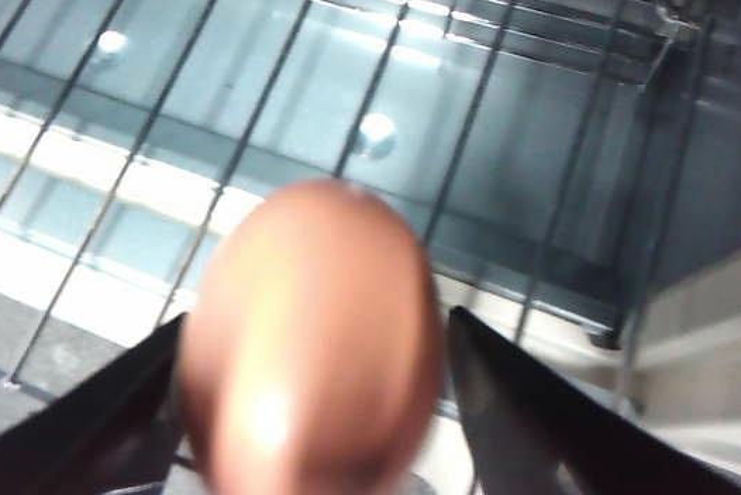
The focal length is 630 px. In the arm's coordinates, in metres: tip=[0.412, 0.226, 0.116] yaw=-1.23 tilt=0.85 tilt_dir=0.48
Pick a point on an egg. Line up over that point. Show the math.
Egg: at (309, 340)
Spot straight below the gripper: (324, 329)
Offset right in the picture ≈ 0.003 m
Offset up in the picture ≈ -0.010 m
Picture right, in the arm's axes = (cos(yaw), sin(yaw)) = (cos(-1.23), sin(-1.23)) = (0.334, -0.942)
Picture up, in the arm's axes = (-sin(yaw), cos(yaw)) = (0.942, 0.334)
Move = offset right × picture right + offset up × picture up = 0.003 × (0.334, -0.942) + (-0.010) × (0.942, 0.334) = (-0.008, -0.006) m
New position = tip + move = (0.412, 0.226) + (-0.008, -0.006) = (0.404, 0.220) m
Distance to move = √((-0.008)² + (-0.006)²) = 0.010 m
Lined up already (within 0.02 m)? 0.010 < 0.02, so yes
